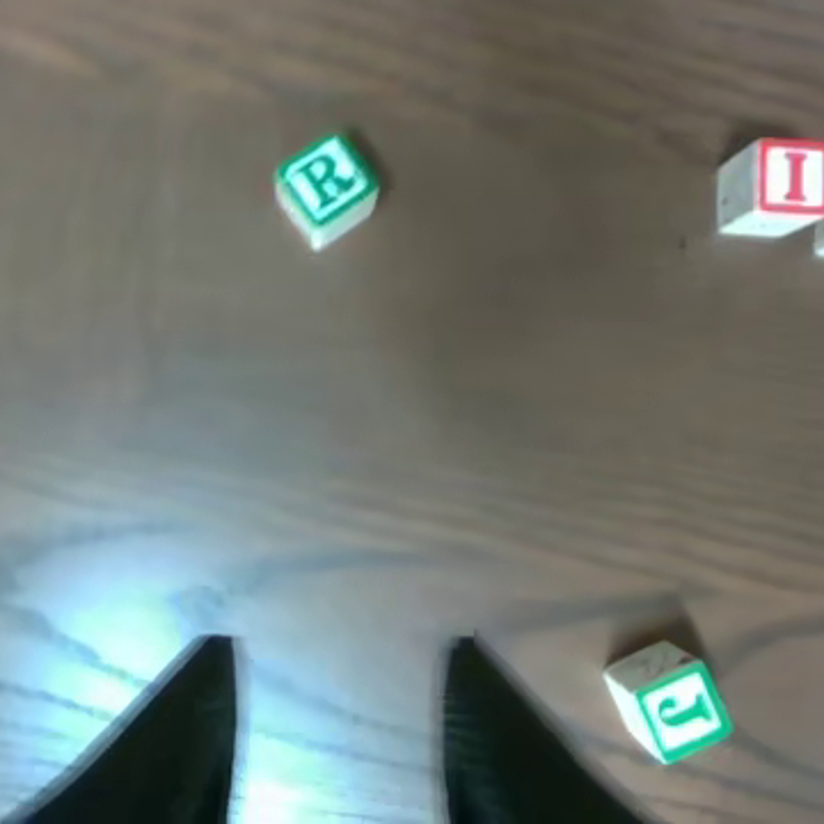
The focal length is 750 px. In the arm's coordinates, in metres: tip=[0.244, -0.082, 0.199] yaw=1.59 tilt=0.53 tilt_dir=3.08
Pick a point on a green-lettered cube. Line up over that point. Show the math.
Green-lettered cube: at (323, 179)
Going straight down, the gripper lands at: (304, 529)
Offset right in the picture ~ 0.006 m
Offset up in the picture ~ 0.134 m
Picture right, in the arm's axes = (cos(yaw), sin(yaw)) = (cos(1.59), sin(1.59)) = (-0.019, 1.000)
Picture up, in the arm's axes = (-sin(yaw), cos(yaw)) = (-1.000, -0.019)
Move = offset right * picture right + offset up * picture up = 0.006 * (-0.019, 1.000) + 0.134 * (-1.000, -0.019) = (-0.134, 0.003) m
Target = tip + move = (0.244, -0.082) + (-0.134, 0.003) = (0.110, -0.079) m
Distance to move = sqrt((-0.134)**2 + 0.003**2) = 0.134 m
Lined up to begin with (within 0.02 m)? 0.134 >= 0.02, so no
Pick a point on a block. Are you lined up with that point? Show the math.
Block: at (660, 683)
Going straight down, the gripper lands at: (304, 529)
Offset right in the picture ~ 0.134 m
Offset up in the picture ~ -0.055 m
Picture right, in the arm's axes = (cos(yaw), sin(yaw)) = (cos(1.59), sin(1.59)) = (-0.019, 1.000)
Picture up, in the arm's axes = (-sin(yaw), cos(yaw)) = (-1.000, -0.019)
Move = offset right * picture right + offset up * picture up = 0.134 * (-0.019, 1.000) + (-0.055) * (-1.000, -0.019) = (0.052, 0.135) m
Target = tip + move = (0.244, -0.082) + (0.052, 0.135) = (0.296, 0.053) m
Distance to move = sqrt(0.052**2 + 0.135**2) = 0.145 m
Lined up (within 0.02 m)? 0.145 >= 0.02, so no
